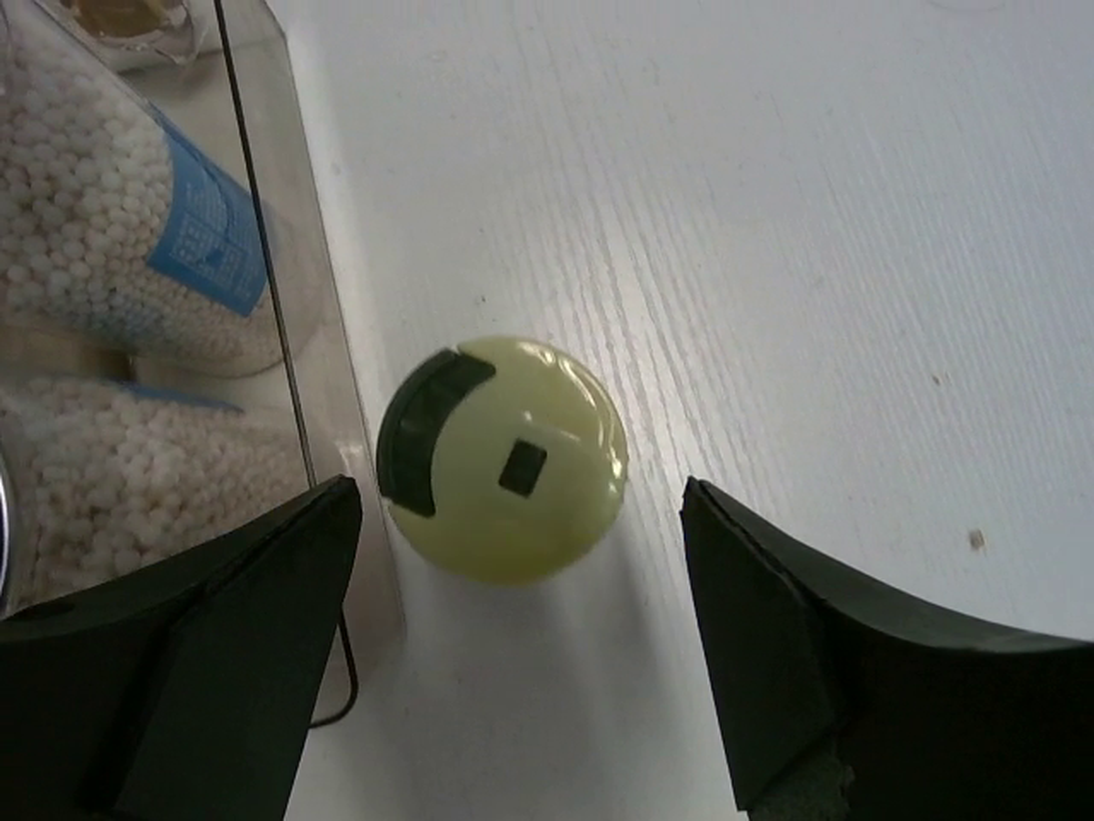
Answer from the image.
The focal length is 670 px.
| estimated width of the yellow-green cap | 46 mm |
| lens-to-yellow-green cap distance | 123 mm |
